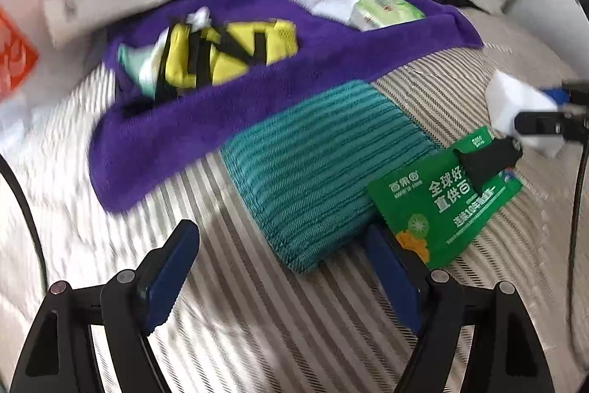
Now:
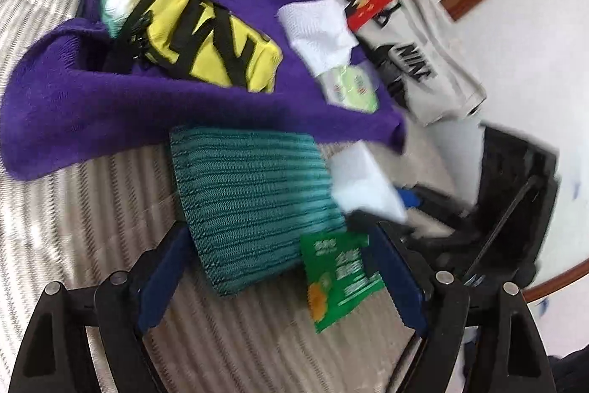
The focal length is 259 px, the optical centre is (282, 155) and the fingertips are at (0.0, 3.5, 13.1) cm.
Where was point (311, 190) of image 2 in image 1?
[372, 130]
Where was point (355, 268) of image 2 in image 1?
[462, 190]
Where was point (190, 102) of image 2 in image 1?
[215, 101]
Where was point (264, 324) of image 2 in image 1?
[364, 284]
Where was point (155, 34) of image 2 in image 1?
[171, 73]
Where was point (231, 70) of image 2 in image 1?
[250, 62]
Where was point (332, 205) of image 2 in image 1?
[404, 135]
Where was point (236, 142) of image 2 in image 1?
[276, 127]
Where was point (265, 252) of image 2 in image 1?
[330, 213]
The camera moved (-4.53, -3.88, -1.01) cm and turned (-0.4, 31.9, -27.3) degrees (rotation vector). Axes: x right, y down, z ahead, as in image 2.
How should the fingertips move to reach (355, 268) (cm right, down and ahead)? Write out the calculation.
In image 1: (462, 190)
Lens distortion: too large to triangulate
Estimated depth ≈ 15.5 cm
Right of the camera ≈ 4.8 cm
Down from the camera ≈ 7.5 cm
From the fingertips = (right, down, depth) - fingertips = (4.8, 7.5, 15.5) - (0.0, 3.5, 13.1) = (4.8, 4.0, 2.4) cm
Between the fingers? no
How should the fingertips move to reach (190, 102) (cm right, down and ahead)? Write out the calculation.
In image 1: (215, 101)
Lens distortion: small
Without the rotation = (215, 101) rotated by (0.4, -31.9, 27.3) degrees = (71, 5)
Shift in x = 71 - 190 = -119 px
Pixels from centre = 71 - 282 = -211 px
Depth = (focal length × move right - pixels from centre × move ahead) / shift = (259 × (-4.53) - (-211) × (-1.01)) / (-119) = (-1173.27 - 213.11) / (-119) = -1386.38 / (-119) = 11.7 cm
Right of the camera ≈ -4.4 cm
Down from the camera ≈ -2.5 cm
From the fingertips = (right, down, depth) - fingertips = (-4.4, -2.5, 11.7) - (0.0, 3.5, 13.1) = (-4.4, -6.0, -1.4) cm
Between the fingers? no
